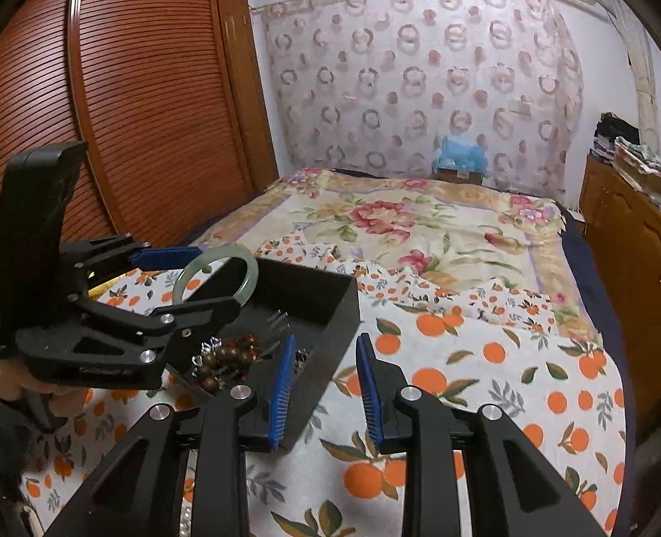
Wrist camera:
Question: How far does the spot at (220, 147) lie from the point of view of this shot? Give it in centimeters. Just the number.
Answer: 107.5

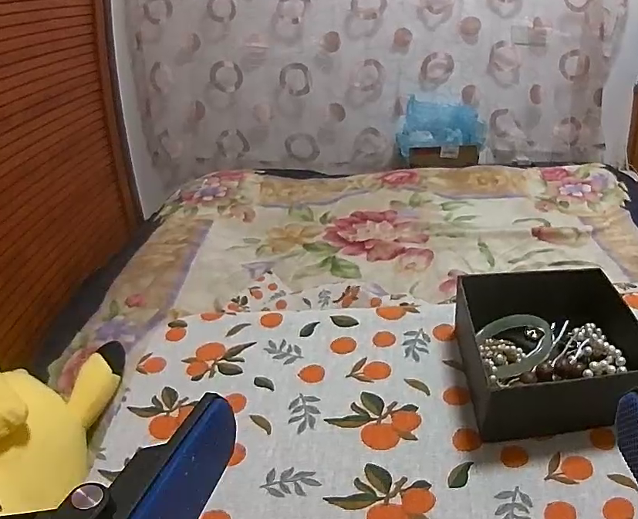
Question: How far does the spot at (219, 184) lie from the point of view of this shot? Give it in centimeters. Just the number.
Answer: 144.9

